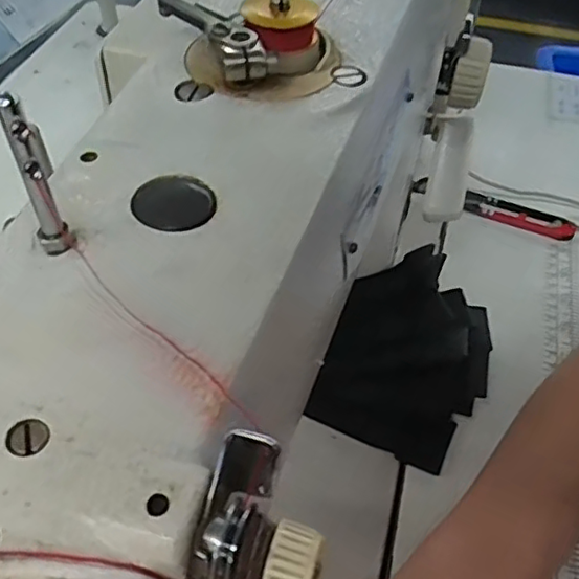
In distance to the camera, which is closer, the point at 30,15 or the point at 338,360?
the point at 338,360

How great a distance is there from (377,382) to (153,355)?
0.245m

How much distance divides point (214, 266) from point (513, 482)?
205 mm

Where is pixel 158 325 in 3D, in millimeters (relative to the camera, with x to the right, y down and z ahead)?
(-28, 8, 136)

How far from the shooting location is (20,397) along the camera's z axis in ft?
0.403

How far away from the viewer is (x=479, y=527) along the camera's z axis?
0.911 feet

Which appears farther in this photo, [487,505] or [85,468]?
[487,505]

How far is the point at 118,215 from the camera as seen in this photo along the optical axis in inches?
6.20

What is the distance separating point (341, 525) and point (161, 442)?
0.773ft

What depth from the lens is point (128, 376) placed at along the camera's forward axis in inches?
5.06

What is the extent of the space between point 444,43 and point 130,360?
0.315 m

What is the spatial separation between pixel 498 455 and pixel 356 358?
0.097m

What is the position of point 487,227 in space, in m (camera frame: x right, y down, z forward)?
(0.148, -0.046, 0.481)

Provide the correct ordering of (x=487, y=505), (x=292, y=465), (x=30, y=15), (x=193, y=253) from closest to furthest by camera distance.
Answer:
(x=193, y=253)
(x=487, y=505)
(x=292, y=465)
(x=30, y=15)

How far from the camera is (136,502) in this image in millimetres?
112

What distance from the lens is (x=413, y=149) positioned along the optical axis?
477 millimetres

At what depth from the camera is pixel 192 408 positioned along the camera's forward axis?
12.8 cm

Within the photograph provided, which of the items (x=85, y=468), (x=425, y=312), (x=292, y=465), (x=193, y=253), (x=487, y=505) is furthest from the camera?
(x=425, y=312)

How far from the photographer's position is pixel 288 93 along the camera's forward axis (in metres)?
0.196

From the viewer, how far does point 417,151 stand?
1.572 ft

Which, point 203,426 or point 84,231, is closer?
point 203,426

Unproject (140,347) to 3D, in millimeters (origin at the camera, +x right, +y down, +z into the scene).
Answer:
(-31, 12, 133)

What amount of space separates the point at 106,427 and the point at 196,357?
23 millimetres
